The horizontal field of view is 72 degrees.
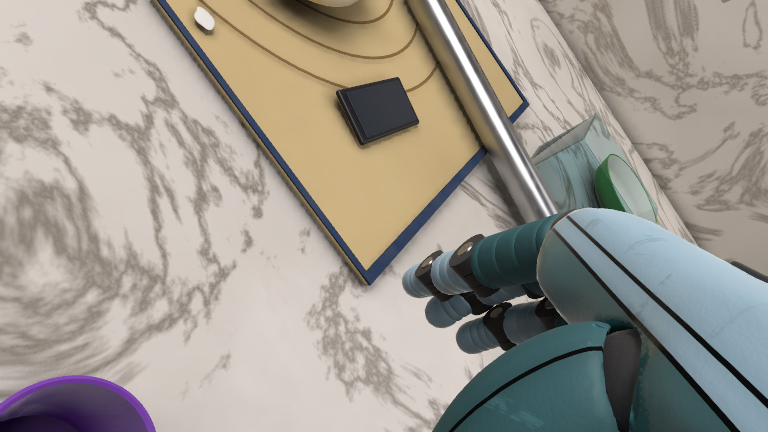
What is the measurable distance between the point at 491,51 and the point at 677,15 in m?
0.667

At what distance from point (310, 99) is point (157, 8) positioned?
186mm

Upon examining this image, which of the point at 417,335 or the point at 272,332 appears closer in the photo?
the point at 272,332

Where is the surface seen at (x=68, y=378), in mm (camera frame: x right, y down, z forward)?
(-164, 84, 277)

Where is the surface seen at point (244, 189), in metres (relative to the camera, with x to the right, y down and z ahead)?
(-0.138, -0.026, 0.529)

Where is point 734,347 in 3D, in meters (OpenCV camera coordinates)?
(0.041, 0.015, 0.062)

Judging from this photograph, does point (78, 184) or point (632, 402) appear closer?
point (632, 402)

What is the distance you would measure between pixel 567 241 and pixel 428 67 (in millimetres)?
816

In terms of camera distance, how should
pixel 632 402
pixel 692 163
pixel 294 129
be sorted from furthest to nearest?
pixel 692 163 → pixel 294 129 → pixel 632 402

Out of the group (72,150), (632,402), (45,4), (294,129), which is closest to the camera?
(632,402)

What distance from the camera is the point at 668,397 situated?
0.063 metres

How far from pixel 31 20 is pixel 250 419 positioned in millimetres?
380

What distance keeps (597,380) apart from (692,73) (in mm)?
1652

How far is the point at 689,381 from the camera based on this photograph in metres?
0.062

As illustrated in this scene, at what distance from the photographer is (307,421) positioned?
0.472m

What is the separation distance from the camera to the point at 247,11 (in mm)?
627

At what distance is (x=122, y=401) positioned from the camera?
0.296m

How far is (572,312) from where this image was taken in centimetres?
9.5

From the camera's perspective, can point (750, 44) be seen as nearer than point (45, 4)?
No

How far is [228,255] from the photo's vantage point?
0.486 meters

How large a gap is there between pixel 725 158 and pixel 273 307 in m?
1.490

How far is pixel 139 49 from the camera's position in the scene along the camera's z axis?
1.678ft

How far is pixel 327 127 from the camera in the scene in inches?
25.21
